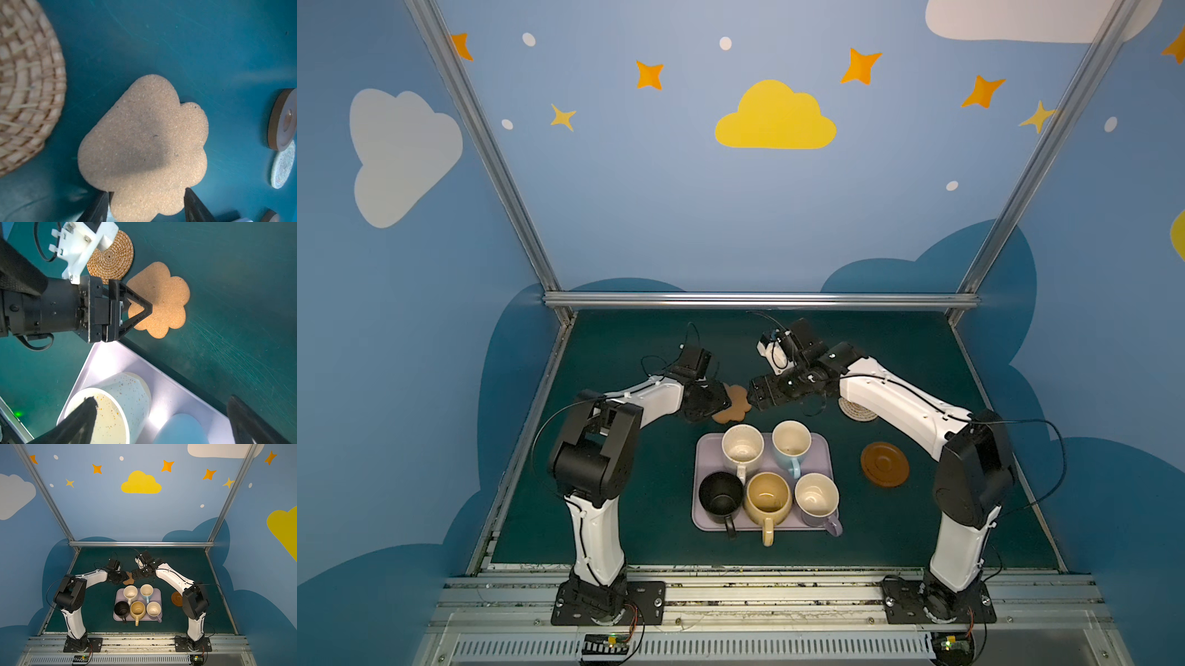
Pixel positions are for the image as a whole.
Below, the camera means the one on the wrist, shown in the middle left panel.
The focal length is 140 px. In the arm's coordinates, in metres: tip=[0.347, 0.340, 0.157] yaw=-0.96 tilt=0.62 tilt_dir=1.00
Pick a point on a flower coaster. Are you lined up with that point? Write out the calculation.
Flower coaster: pixel (163, 298)
Where the gripper would land if lowered vertically: (179, 366)
Offset right in the image ≈ -0.025 m
Offset up in the image ≈ 0.111 m
Image right, in the arm's axes = (cos(yaw), sin(yaw)) = (cos(-0.96), sin(-0.96)) = (0.574, -0.819)
Image up, in the arm's axes = (-sin(yaw), cos(yaw)) = (0.819, 0.574)
Move = offset right × image right + offset up × image up = -0.025 × (0.574, -0.819) + 0.111 × (0.819, 0.574) = (0.077, 0.084) m
Target = tip + move = (0.347, 0.340) + (0.077, 0.084) = (0.424, 0.424) m
Length of the move = √(0.077² + 0.084²) = 0.114 m
Lined up (within 0.02 m)? 0.114 ≥ 0.02, so no
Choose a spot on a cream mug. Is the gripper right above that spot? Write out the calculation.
Cream mug: pixel (123, 399)
Where the gripper would land if lowered vertically: (179, 366)
Offset right in the image ≈ -0.058 m
Offset up in the image ≈ -0.023 m
Image right, in the arm's axes = (cos(yaw), sin(yaw)) = (cos(-0.96), sin(-0.96)) = (0.574, -0.819)
Image up, in the arm's axes = (-sin(yaw), cos(yaw)) = (0.819, 0.574)
Move = offset right × image right + offset up × image up = -0.058 × (0.574, -0.819) + (-0.023) × (0.819, 0.574) = (-0.052, 0.034) m
Target = tip + move = (0.347, 0.340) + (-0.052, 0.034) = (0.295, 0.374) m
Length of the move = √((-0.052)² + 0.034²) = 0.062 m
Lined up (within 0.02 m)? 0.062 ≥ 0.02, so no
